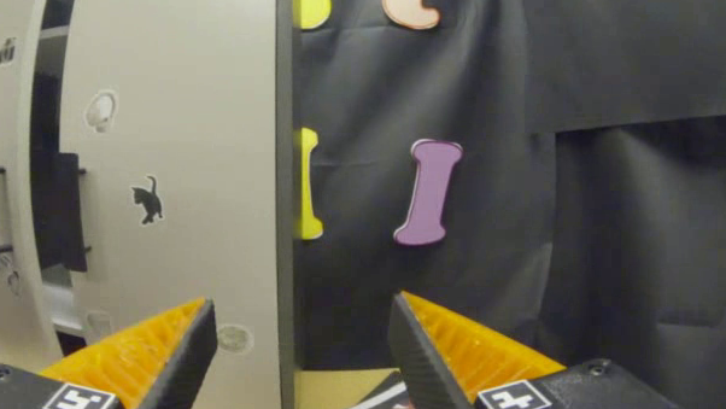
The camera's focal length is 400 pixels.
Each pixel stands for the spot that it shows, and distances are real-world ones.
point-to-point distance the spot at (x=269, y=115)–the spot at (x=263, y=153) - 0.044 m
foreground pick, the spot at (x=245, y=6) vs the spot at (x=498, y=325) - The spot at (x=245, y=6)
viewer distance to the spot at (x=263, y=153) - 0.369 m
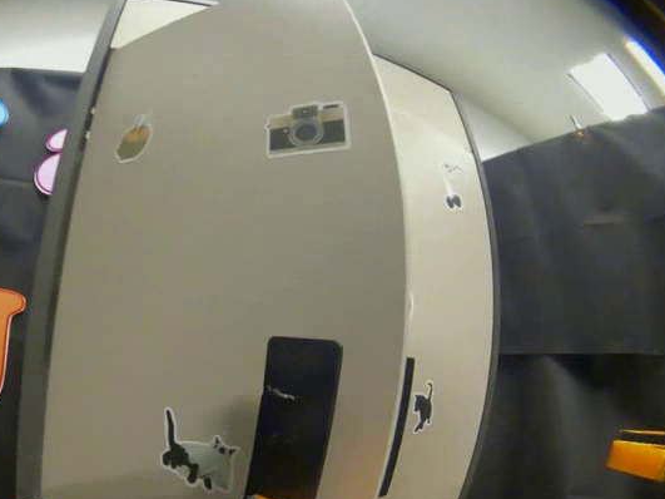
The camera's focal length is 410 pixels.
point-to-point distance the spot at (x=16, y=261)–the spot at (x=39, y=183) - 0.220 m
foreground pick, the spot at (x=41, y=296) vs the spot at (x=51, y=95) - The spot at (x=41, y=296)
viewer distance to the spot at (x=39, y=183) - 0.719 m
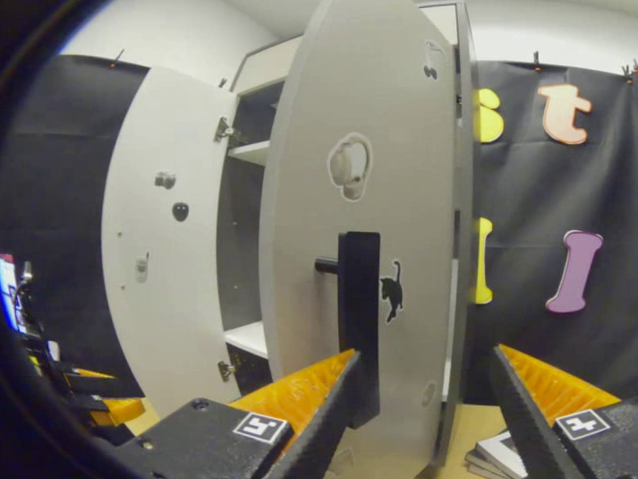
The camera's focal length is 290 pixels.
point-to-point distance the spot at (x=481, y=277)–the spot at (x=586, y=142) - 0.637 m
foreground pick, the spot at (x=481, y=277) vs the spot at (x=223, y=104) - The spot at (x=223, y=104)
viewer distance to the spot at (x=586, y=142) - 0.556 m
